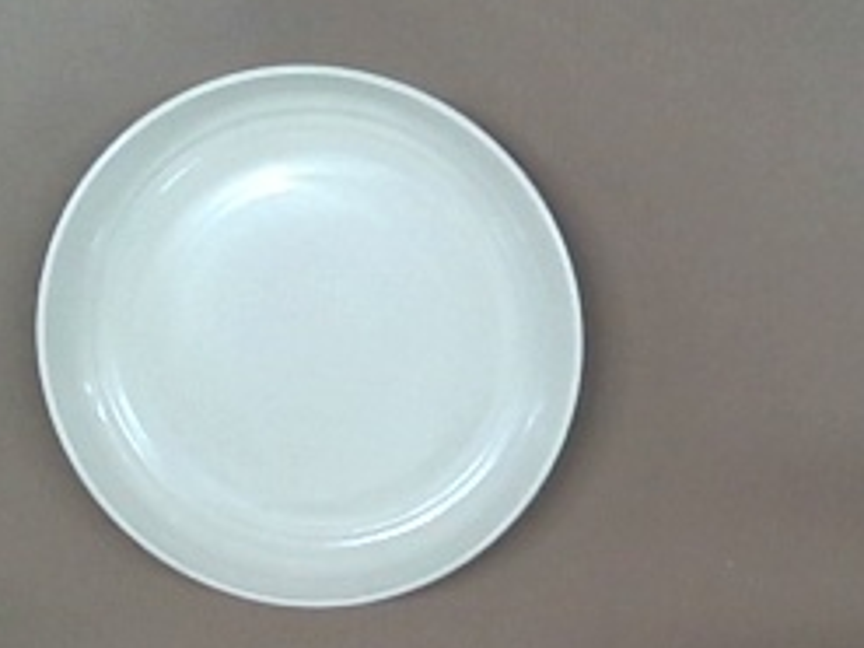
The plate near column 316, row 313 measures 19.9 centimeters across.
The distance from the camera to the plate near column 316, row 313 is 51.1 centimeters.
